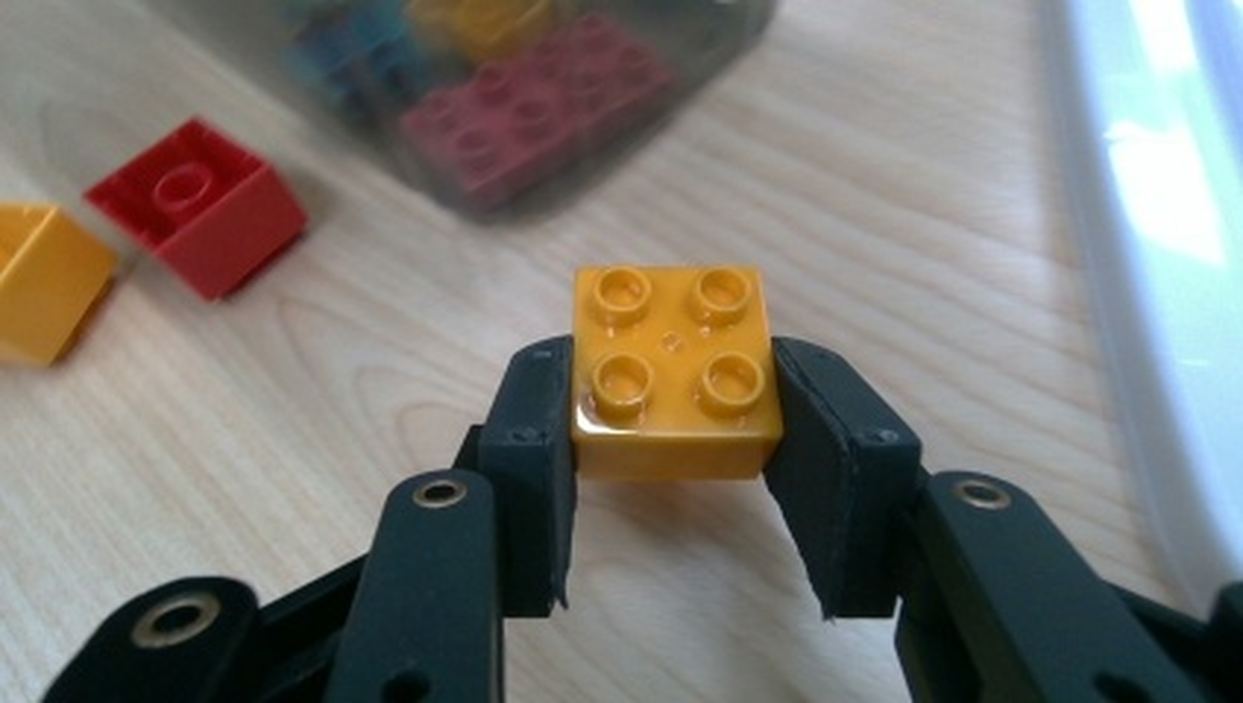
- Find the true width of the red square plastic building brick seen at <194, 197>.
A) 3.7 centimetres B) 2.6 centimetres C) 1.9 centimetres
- A) 3.7 centimetres
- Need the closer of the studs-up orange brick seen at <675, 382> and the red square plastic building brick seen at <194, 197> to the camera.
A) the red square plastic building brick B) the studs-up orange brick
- B) the studs-up orange brick
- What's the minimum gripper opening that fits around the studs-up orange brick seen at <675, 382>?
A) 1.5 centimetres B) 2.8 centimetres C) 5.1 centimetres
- B) 2.8 centimetres
